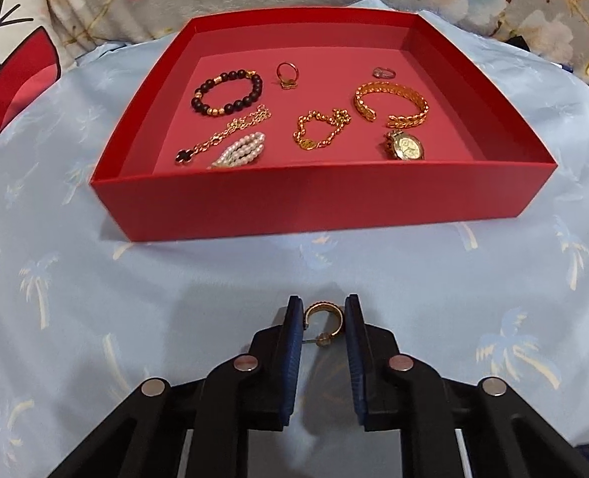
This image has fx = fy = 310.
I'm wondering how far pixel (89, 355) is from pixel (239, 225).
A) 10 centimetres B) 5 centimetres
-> A)
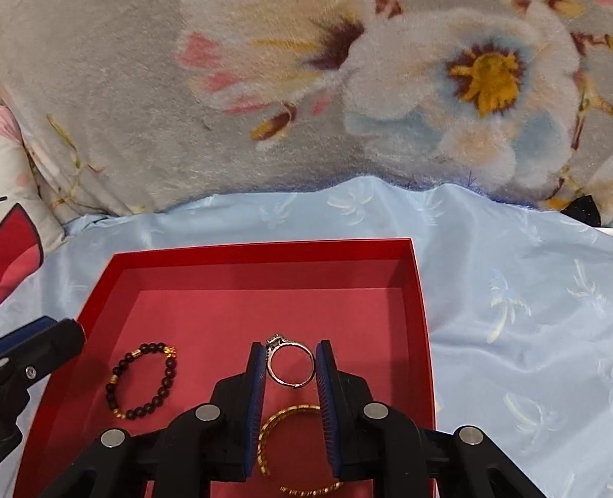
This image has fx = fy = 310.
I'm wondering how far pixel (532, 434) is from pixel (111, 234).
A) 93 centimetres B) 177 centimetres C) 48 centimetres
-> C)
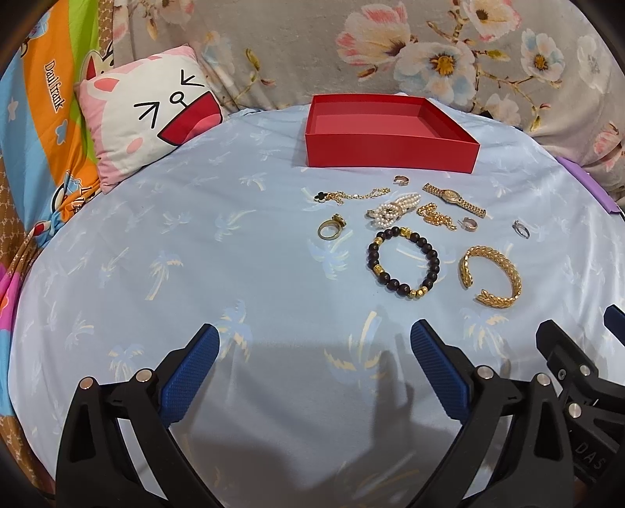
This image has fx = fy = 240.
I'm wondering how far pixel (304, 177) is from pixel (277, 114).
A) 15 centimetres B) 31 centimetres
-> B)
